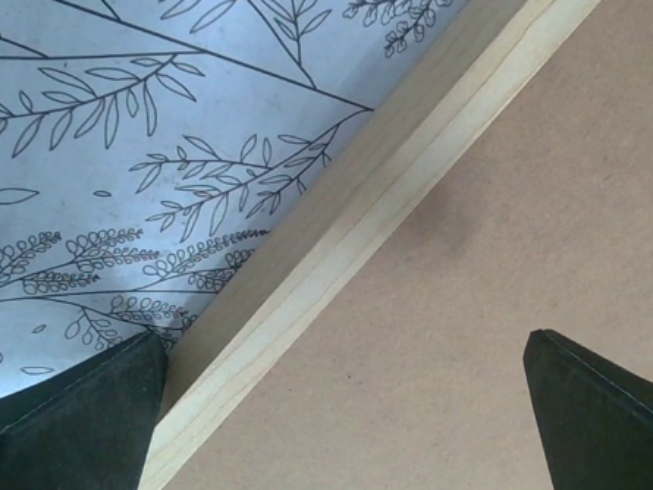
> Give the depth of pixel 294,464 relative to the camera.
18.8 cm
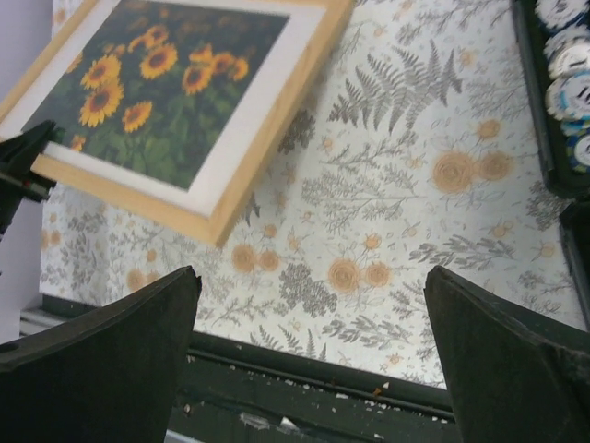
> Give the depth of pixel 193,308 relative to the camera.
14.5 cm
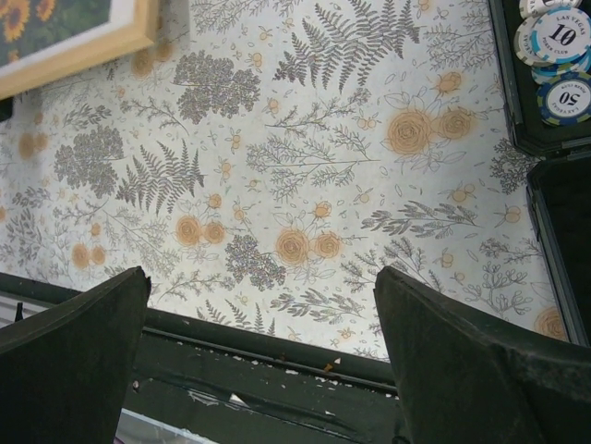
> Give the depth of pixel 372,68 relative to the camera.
41.4 cm
